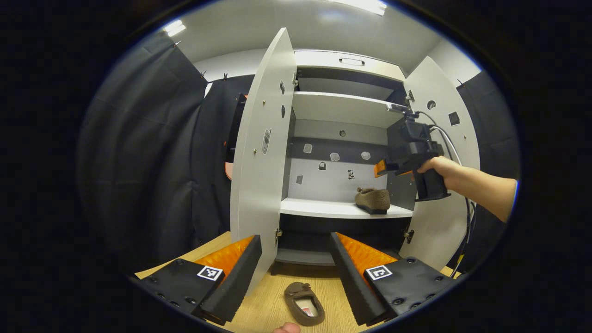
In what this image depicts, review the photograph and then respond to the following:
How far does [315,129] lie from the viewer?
71.1 cm

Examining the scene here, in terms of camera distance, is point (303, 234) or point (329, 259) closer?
point (329, 259)

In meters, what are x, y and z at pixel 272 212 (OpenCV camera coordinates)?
(-0.059, 0.122, 0.350)

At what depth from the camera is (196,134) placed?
856 millimetres

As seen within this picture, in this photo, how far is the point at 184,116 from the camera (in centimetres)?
73.8

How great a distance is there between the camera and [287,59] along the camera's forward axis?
1.062 ft

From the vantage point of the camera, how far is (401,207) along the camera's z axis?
47.9cm

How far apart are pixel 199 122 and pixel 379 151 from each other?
1186 millimetres

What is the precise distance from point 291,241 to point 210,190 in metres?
0.743

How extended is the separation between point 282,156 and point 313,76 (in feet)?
1.574

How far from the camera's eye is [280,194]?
17.02 inches

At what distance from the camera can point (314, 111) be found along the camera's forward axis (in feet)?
2.042

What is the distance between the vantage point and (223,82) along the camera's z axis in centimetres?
98.6

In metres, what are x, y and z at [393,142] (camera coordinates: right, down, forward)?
(0.475, -0.145, 0.599)

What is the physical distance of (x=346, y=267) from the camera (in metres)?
0.081

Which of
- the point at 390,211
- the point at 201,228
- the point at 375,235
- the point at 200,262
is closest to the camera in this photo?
the point at 200,262

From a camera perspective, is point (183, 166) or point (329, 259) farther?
point (183, 166)

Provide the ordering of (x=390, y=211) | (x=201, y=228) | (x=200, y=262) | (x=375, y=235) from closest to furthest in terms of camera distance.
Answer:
(x=200, y=262) → (x=390, y=211) → (x=375, y=235) → (x=201, y=228)

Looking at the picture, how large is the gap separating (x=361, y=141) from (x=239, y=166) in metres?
0.660

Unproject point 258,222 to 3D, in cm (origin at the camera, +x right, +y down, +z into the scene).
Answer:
(-7.1, 11.4, 25.4)

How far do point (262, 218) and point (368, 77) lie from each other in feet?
2.352

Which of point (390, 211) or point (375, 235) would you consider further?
point (375, 235)

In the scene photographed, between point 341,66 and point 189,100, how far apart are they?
1.005 meters
